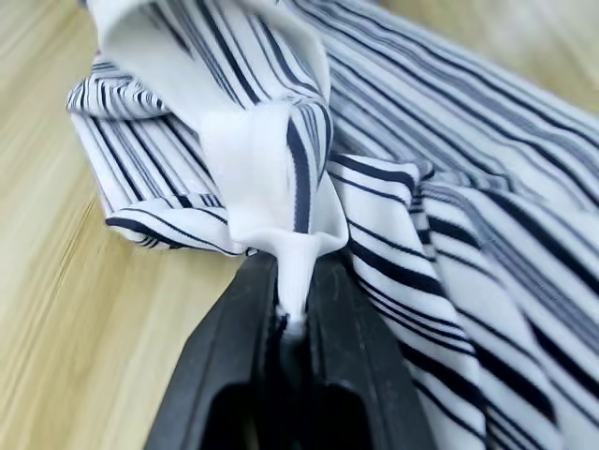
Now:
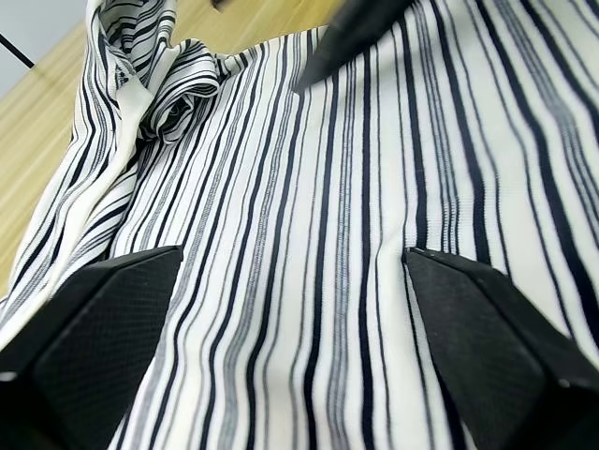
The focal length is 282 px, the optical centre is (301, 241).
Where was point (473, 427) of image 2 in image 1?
on the gripper
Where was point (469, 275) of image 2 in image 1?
on the gripper
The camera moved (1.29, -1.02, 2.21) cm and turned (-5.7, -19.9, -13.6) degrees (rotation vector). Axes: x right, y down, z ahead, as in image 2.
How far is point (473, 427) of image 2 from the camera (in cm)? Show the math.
In image 1: it moves with the camera, so can't triangulate
Estimated depth ≈ 6.6 cm
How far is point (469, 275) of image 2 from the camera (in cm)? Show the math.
In image 1: it moves with the camera, so can't triangulate
Estimated depth ≈ 6.7 cm
